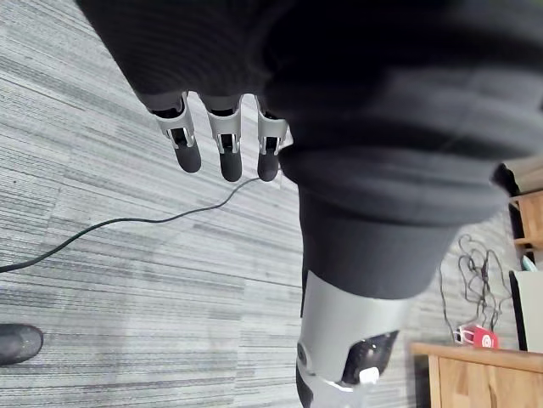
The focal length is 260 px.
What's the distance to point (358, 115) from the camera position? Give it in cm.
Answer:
Approximately 5.1 cm.
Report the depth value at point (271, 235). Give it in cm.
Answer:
About 85.3 cm from the camera.
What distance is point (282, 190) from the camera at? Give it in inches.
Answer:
Point (282, 190) sits about 36.6 in away.
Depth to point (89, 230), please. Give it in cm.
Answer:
Roughly 56.3 cm from the viewpoint.
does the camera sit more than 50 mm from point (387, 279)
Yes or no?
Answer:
yes
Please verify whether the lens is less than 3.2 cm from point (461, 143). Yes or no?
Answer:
no
